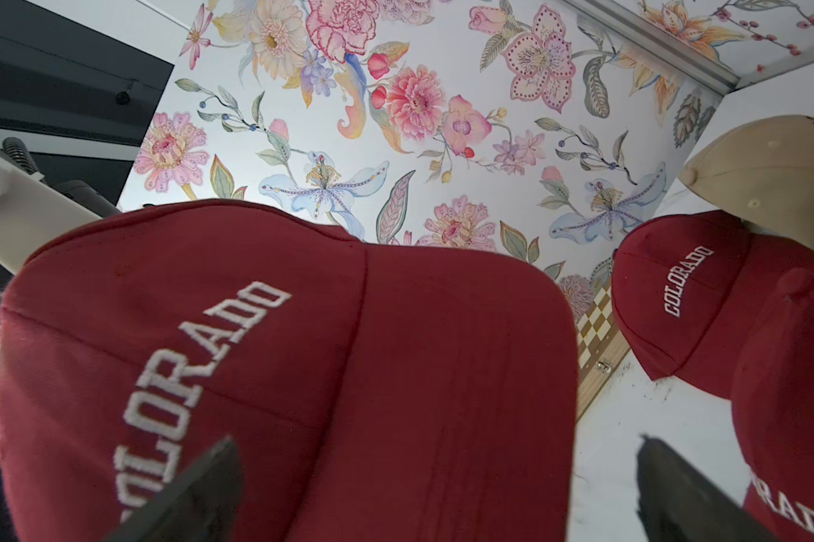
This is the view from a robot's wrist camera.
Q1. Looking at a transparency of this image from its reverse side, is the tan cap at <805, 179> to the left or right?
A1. Left

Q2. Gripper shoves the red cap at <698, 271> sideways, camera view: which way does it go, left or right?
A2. Right

